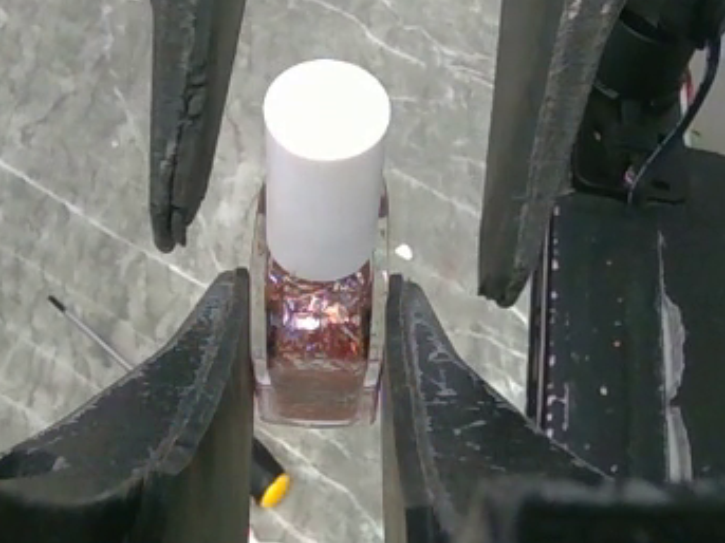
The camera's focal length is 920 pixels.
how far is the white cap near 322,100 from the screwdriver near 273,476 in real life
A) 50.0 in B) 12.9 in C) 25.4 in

B)

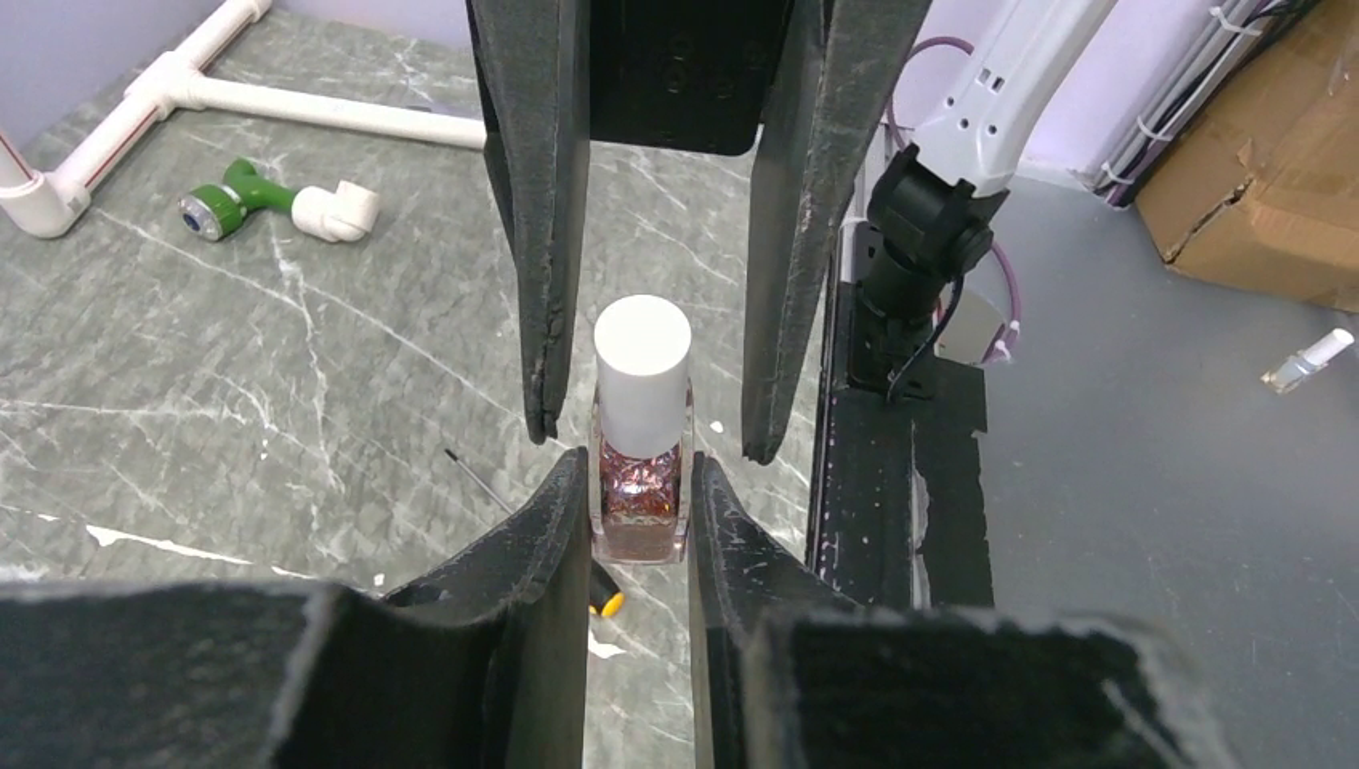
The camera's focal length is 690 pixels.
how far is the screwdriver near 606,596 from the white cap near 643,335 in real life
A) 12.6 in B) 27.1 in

A)

